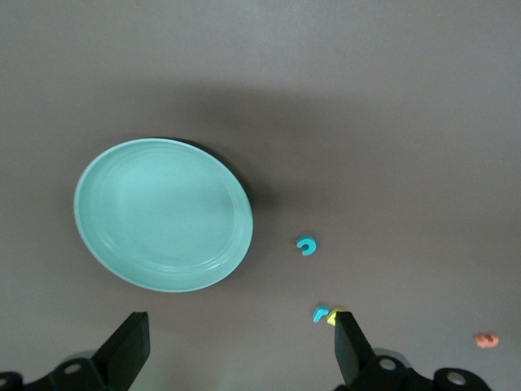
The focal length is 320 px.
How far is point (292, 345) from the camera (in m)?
0.481
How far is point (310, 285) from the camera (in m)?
0.432
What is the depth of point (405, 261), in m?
0.418
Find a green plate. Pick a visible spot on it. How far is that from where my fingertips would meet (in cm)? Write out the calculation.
Where the fingertips would meet: at (243, 318), depth: about 16.4 cm
Green plate: at (163, 213), depth: about 37.6 cm
Forward = object depth - fingertip depth = 37.6 - 16.4 = 21.2 cm
Right of the fingertips: about -10.9 cm
Down from the fingertips: about -4.5 cm
Total distance = sqrt(forward^2 + right^2 + down^2) = sqrt(21.2^2 + (-10.9)^2 + (-4.5)^2) = 24.3 cm
